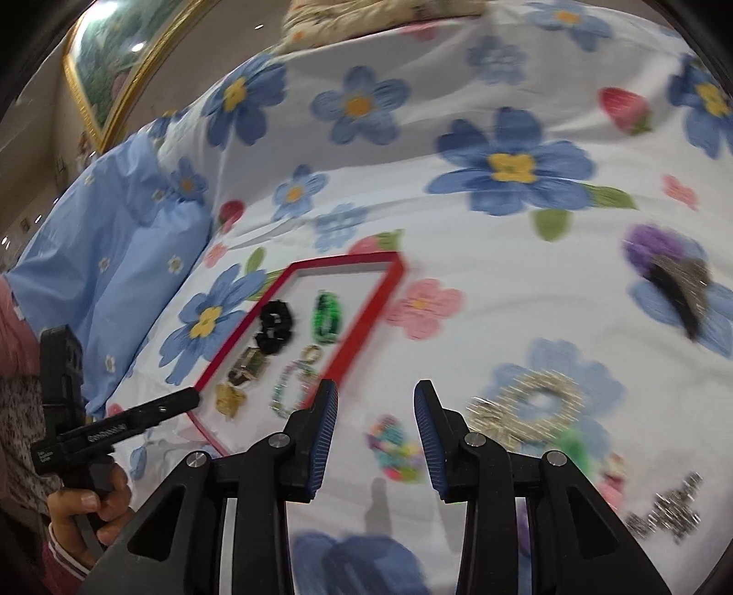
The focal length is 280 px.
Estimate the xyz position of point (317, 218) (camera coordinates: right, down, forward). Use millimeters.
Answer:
(-103, -179, 501)

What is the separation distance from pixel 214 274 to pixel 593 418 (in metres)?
0.697

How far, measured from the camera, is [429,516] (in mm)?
145

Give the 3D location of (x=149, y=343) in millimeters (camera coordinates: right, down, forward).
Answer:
(-528, 70, 513)

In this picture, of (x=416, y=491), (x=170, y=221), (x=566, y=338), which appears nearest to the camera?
(x=416, y=491)

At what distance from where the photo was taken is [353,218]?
46.1cm

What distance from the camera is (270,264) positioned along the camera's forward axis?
498mm

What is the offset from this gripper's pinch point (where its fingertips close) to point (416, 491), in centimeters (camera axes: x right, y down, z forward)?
(2.9, 8.4, 3.4)

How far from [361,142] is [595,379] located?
514 mm

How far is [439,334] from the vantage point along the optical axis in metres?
0.253

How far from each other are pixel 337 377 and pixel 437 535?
161 millimetres

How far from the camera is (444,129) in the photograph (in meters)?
0.407

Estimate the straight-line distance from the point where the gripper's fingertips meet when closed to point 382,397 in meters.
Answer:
0.108

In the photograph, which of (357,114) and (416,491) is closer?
(416,491)

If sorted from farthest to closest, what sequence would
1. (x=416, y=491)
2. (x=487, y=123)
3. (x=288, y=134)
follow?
(x=288, y=134), (x=487, y=123), (x=416, y=491)

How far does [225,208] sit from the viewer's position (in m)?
0.656

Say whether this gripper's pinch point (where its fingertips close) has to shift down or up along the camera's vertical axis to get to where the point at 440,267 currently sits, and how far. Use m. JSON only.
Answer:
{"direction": "up", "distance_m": 0.090}

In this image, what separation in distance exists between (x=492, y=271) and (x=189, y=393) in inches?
12.10

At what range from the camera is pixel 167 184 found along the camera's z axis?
2.169ft

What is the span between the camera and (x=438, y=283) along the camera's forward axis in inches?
11.70

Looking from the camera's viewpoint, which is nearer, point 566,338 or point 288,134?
point 566,338

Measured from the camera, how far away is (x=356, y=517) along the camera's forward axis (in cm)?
16.0

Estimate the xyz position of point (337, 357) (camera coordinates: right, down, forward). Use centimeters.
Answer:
(-3.1, 3.9, 25.0)

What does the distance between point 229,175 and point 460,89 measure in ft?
1.848

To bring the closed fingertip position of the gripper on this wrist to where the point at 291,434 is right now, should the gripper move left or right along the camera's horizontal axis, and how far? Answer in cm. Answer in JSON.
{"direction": "left", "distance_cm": 2.7}

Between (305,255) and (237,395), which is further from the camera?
(305,255)

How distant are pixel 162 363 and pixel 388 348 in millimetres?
468
